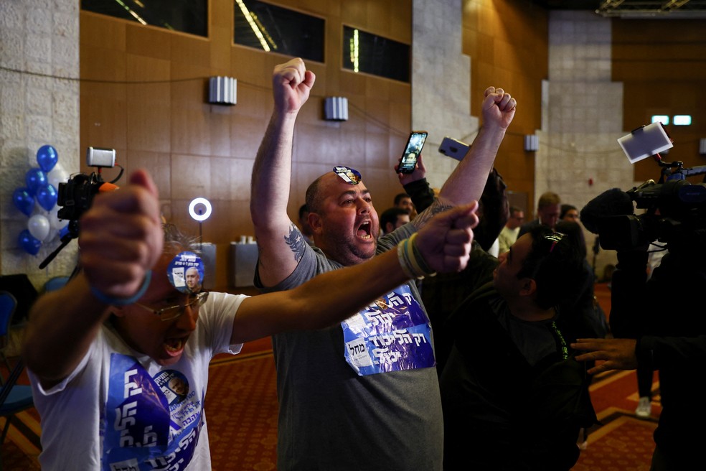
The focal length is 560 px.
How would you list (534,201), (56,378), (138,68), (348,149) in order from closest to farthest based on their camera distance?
(56,378)
(138,68)
(348,149)
(534,201)

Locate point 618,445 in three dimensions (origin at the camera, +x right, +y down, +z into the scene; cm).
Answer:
(170, 134, 358)

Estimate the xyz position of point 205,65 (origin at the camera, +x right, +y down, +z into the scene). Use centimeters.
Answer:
(-194, -224, 739)

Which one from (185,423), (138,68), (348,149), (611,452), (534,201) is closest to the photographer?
(185,423)

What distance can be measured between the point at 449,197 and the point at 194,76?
20.3 ft

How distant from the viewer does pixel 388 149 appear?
9461mm

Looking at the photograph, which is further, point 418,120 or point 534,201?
point 534,201

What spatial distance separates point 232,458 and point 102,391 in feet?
8.09

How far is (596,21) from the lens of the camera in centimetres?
1254

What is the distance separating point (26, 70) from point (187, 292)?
19.7ft

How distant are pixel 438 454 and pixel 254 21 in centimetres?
733

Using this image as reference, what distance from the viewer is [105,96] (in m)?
6.51

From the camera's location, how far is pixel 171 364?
3.99ft

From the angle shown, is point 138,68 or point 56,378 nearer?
point 56,378

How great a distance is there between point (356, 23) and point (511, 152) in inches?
184

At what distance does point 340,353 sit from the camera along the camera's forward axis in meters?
1.54

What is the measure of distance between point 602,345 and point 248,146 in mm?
6732

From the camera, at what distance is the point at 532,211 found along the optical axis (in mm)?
12297

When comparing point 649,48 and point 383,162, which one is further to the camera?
point 649,48

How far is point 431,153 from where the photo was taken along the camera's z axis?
10086 mm

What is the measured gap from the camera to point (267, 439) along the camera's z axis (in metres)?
3.64

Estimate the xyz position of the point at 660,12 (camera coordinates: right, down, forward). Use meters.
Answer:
(6.35, -4.60, 11.58)

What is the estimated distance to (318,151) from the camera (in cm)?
853
